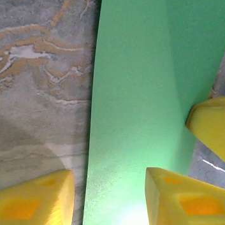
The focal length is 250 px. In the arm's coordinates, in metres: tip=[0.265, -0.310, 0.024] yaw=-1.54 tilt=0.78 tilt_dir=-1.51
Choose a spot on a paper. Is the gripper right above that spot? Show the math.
Paper: at (165, 49)
Going straight down, the gripper lands at: (90, 168)
Error right in the image ≈ 0.040 m
Error up in the image ≈ 0.041 m
Image right, in the arm's axes = (cos(yaw), sin(yaw)) = (cos(-1.54), sin(-1.54)) = (0.031, -1.000)
Image up, in the arm's axes = (-sin(yaw), cos(yaw)) = (1.000, 0.031)
Move = error right × image right + error up × image up = 0.040 × (0.031, -1.000) + 0.041 × (1.000, 0.031) = (0.042, -0.039) m
New position = tip + move = (0.265, -0.310) + (0.042, -0.039) = (0.307, -0.349) m
Length of the move = √(0.042² + (-0.039)²) = 0.057 m
Lined up (within 0.02 m)? 0.057 ≥ 0.02, so no
